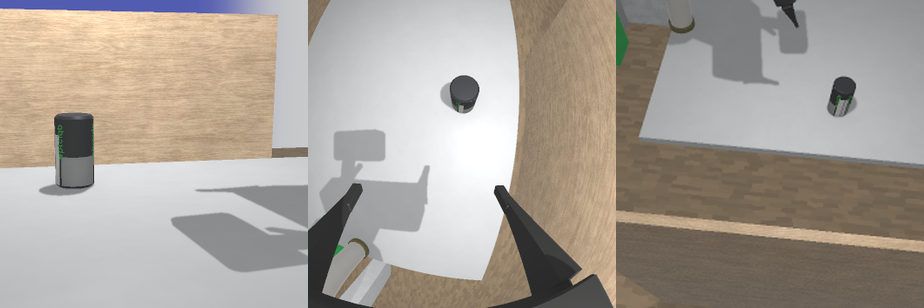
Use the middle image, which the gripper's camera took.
How far from the point at <567, 247> is the can at <464, 93>?
1) 3116 mm 2) 692 mm 3) 326 mm 4) 1468 mm
=> 2
How far from the point at <558, 64> is the point at <417, 205>?
1) 101 mm 2) 214 mm 3) 962 mm 4) 453 mm
=> 3
How far from the point at <525, 106> is the point at <431, 177>?
1) 342 mm 2) 503 mm 3) 739 mm 4) 1087 mm
=> 4
